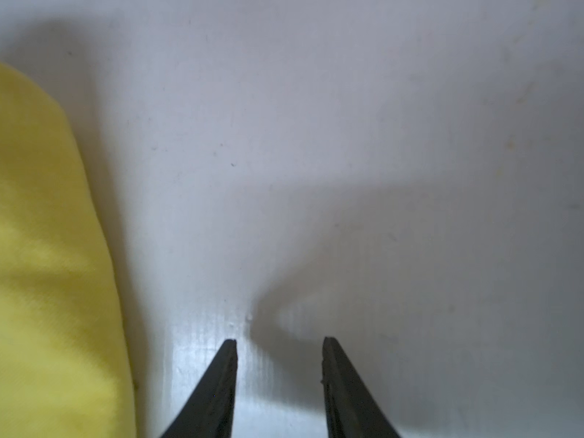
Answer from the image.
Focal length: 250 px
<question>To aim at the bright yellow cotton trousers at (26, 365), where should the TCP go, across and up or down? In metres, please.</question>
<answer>left 0.099 m / down 0.005 m</answer>
